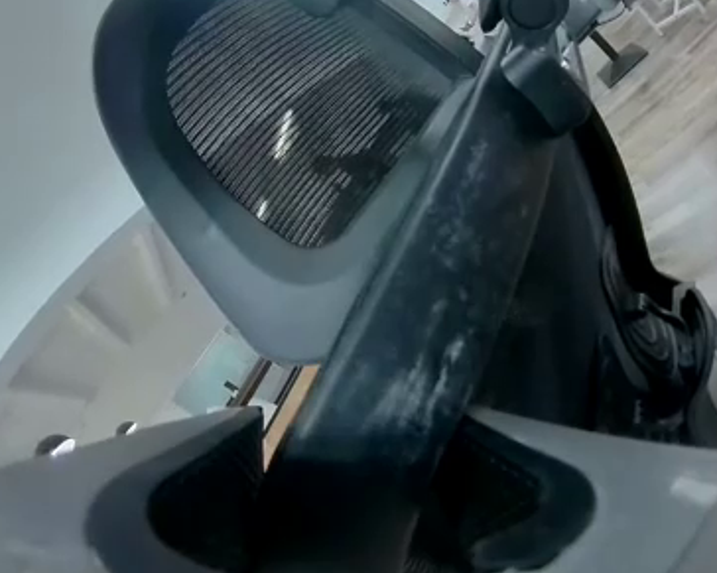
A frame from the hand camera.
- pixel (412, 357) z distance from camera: 0.09 metres
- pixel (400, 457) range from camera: 0.09 metres
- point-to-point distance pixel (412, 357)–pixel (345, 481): 0.05 metres
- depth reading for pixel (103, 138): 1.48 metres
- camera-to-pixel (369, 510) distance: 0.09 metres
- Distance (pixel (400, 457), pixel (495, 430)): 0.03 metres
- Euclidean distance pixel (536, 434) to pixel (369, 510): 0.06 metres
